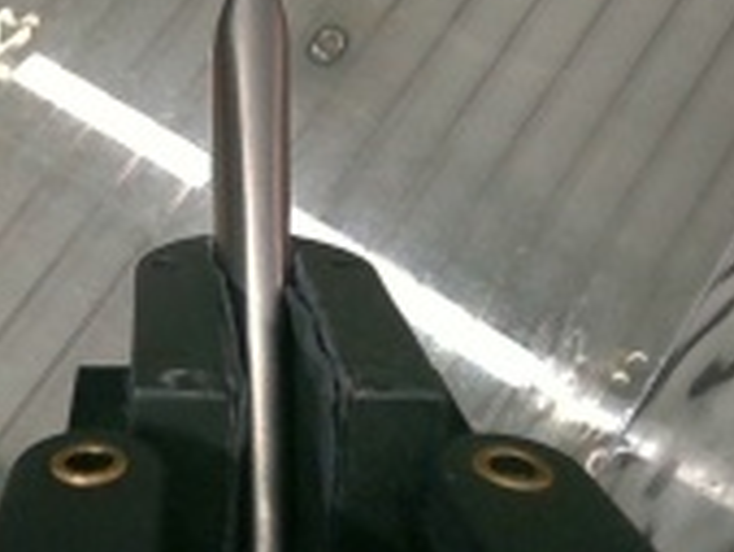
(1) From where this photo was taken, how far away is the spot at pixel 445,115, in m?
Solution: 0.170
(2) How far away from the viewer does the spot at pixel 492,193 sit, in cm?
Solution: 16.9
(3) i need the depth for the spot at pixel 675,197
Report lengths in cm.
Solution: 17.4
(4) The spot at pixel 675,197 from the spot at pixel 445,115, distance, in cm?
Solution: 4.0
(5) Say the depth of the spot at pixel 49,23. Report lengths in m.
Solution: 0.160
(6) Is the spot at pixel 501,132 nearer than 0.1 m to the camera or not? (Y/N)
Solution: N.
